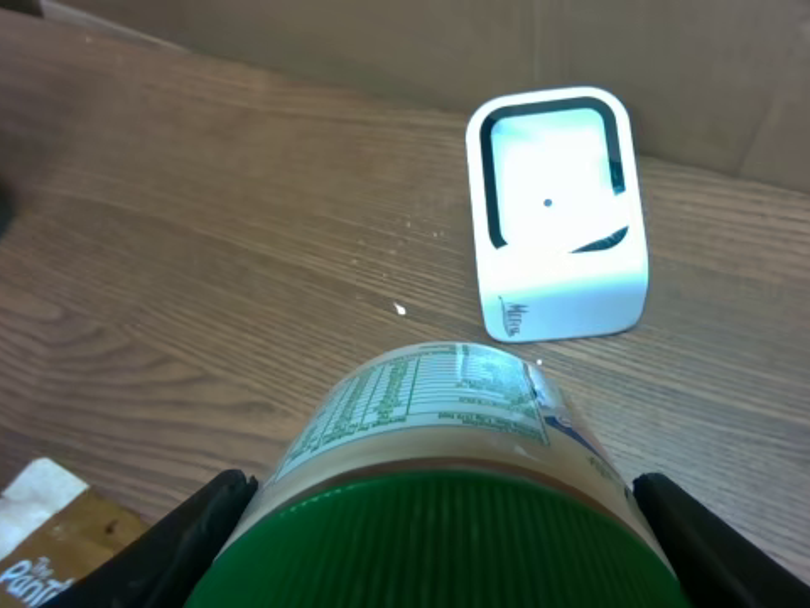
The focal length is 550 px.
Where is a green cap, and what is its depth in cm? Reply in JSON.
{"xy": [461, 539], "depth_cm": 5.9}
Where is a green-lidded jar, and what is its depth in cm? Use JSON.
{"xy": [442, 499], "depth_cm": 6.2}
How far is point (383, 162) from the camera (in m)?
0.405
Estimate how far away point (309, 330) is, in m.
0.351
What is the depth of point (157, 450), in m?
0.329
